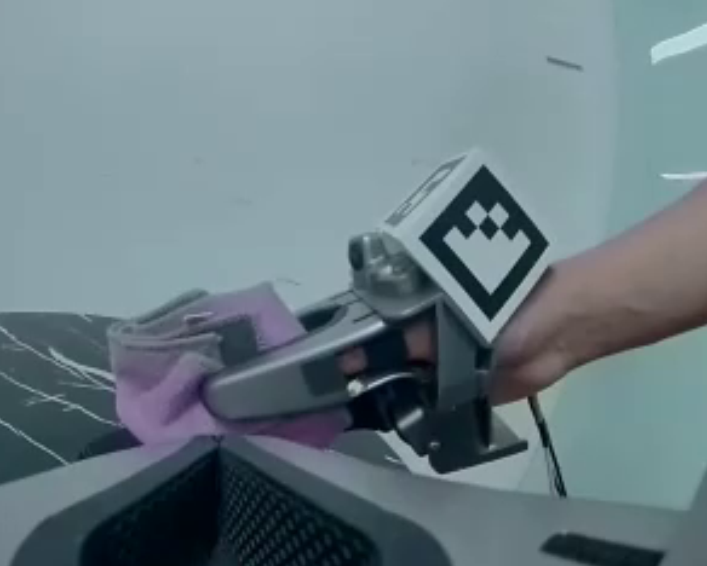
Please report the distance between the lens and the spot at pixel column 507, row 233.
around 0.176 meters

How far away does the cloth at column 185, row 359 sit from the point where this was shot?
around 0.176 meters

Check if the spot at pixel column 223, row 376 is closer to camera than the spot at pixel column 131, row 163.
yes

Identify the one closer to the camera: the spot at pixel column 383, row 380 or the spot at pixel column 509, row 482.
the spot at pixel column 383, row 380

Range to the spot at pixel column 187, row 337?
around 0.179 meters

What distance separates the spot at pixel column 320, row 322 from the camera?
around 0.232 meters

